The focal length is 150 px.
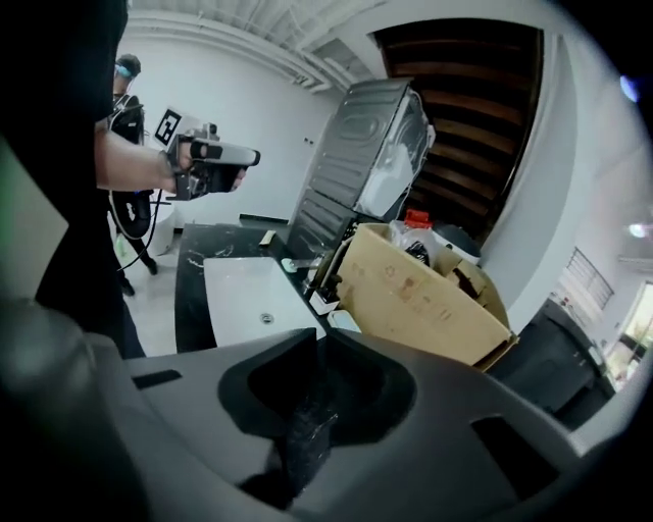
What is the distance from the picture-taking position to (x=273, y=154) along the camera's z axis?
7.131 ft

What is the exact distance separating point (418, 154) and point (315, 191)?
76.5cm

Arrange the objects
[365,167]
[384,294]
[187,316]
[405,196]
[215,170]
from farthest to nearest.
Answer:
1. [405,196]
2. [365,167]
3. [384,294]
4. [187,316]
5. [215,170]

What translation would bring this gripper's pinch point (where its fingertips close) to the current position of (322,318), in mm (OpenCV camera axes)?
(1, 148, 381)

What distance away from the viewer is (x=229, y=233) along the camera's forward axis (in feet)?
2.211

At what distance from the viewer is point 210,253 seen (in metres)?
0.515

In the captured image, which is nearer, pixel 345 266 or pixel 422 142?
pixel 345 266

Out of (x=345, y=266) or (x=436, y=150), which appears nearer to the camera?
(x=345, y=266)

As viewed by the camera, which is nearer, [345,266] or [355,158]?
[345,266]

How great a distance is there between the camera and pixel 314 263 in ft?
1.976

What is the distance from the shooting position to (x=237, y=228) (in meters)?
0.744

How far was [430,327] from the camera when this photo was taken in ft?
1.109

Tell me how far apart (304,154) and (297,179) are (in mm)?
485

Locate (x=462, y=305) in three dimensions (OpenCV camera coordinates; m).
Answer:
(0.318, 0.110, 0.276)

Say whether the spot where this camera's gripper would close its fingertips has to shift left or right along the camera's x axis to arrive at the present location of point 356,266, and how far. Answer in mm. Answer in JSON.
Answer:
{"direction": "right", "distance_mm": 114}

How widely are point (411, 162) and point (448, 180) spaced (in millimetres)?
1237

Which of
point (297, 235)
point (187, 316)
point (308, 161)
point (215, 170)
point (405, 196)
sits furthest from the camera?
point (308, 161)

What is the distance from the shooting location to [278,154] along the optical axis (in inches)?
86.76

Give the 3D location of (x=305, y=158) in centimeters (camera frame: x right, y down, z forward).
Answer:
(-35.0, -181.6, 251.5)

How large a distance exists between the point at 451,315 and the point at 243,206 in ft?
9.445

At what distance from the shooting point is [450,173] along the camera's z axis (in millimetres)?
1402

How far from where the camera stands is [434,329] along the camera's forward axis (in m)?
0.331

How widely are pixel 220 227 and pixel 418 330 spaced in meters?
0.912

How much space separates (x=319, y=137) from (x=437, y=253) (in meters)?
2.887

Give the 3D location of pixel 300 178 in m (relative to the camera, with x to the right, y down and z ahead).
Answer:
(-0.459, -1.496, 2.707)

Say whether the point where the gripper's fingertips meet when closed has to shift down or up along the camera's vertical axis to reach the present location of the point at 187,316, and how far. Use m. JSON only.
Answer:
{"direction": "down", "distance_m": 0.092}

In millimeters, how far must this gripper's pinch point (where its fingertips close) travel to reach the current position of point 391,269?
362
